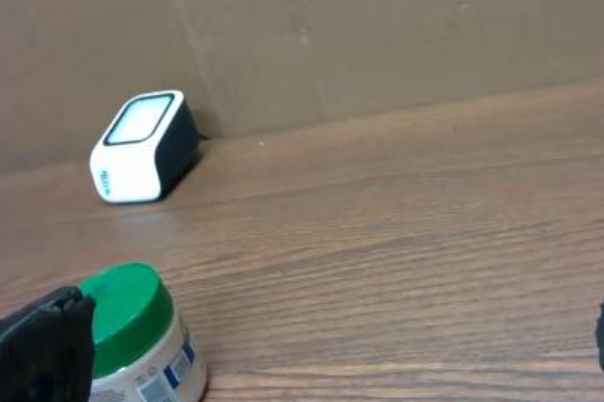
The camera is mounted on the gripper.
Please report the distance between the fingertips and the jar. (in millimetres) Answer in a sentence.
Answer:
The fingertips are 233mm from the jar.
